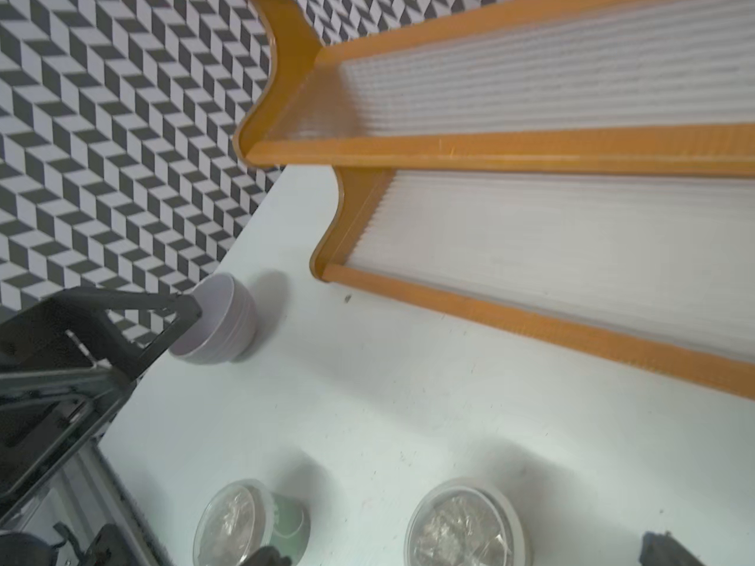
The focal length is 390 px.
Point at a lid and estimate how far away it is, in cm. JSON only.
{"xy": [235, 531], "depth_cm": 32.7}
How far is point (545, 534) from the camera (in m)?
0.279
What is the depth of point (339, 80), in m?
0.367
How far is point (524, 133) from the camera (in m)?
0.230
